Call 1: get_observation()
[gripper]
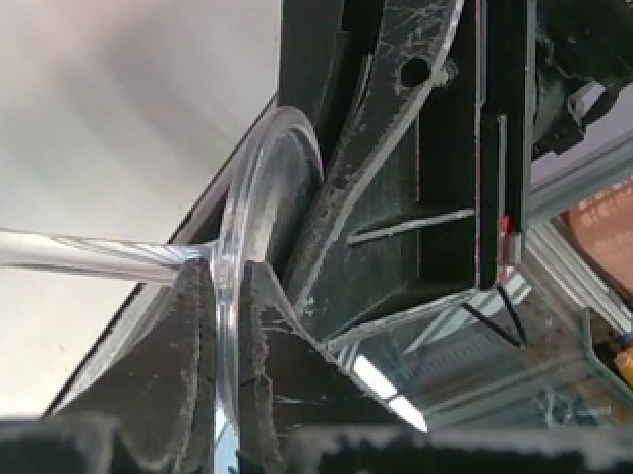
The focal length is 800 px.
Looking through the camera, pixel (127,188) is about 50.0 cm away.
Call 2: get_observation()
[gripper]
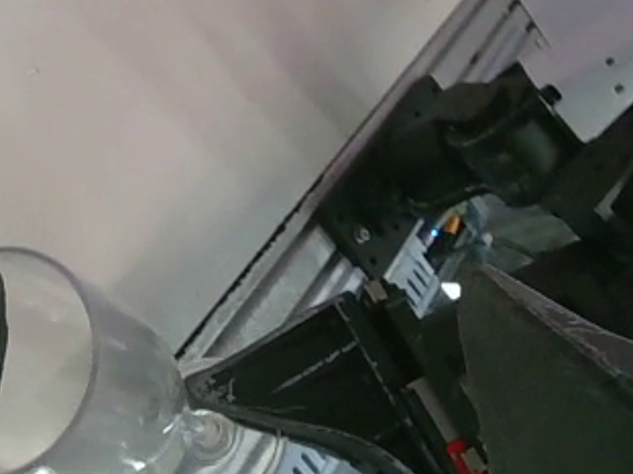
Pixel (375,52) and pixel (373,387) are 38.1 cm apart.
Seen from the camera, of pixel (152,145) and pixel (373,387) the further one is pixel (152,145).
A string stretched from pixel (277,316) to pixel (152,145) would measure 13.8 cm.
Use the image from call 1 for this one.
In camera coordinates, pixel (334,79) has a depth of 20.9 cm.
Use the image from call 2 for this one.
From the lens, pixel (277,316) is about 52.3 cm away.
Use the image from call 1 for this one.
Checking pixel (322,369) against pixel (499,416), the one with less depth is pixel (322,369).
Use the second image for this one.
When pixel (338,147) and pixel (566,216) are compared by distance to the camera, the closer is pixel (566,216).
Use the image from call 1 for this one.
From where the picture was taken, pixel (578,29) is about 27.4 cm away.
